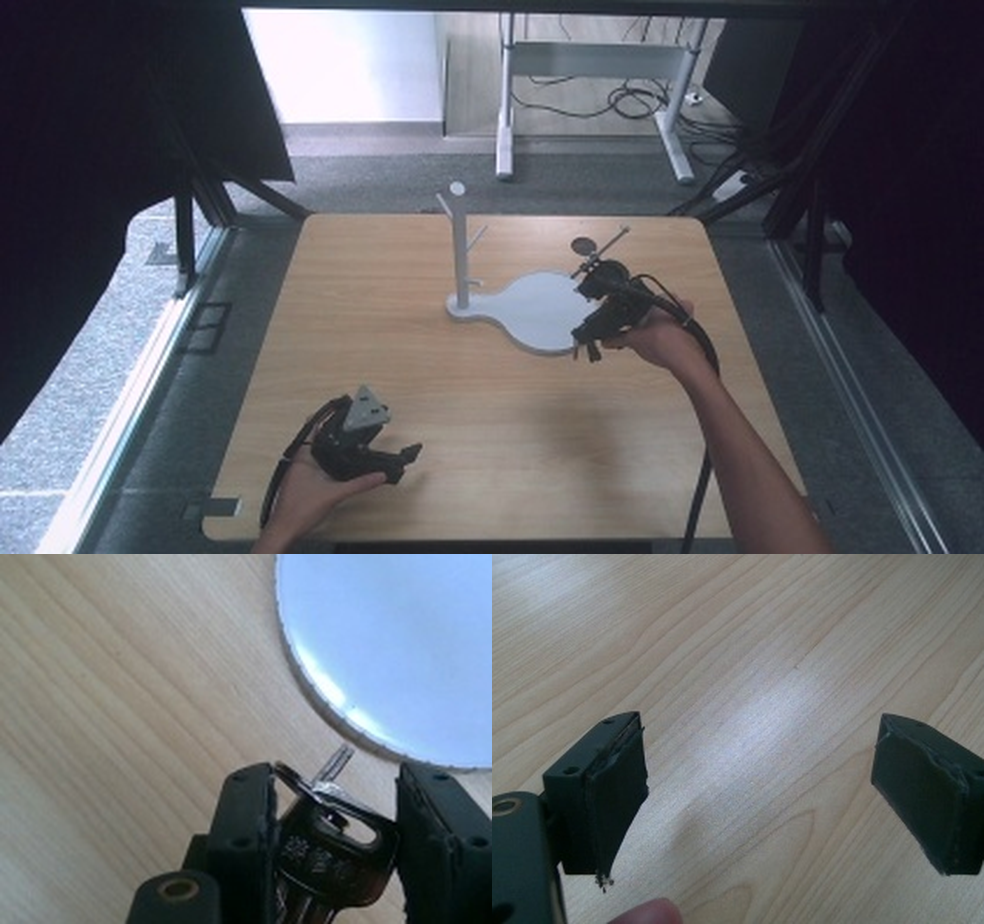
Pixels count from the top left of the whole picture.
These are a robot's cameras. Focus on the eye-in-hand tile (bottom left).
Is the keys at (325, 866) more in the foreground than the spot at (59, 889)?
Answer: yes
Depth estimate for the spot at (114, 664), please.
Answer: 24.6 cm, roughly.
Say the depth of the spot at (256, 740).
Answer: Depth: 23.4 cm.
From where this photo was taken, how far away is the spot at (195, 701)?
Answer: Roughly 23.9 cm from the viewpoint.
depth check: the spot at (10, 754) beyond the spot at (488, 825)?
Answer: yes
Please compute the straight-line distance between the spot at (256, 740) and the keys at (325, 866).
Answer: Just about 13.6 cm.
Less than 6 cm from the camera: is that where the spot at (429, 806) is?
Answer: no
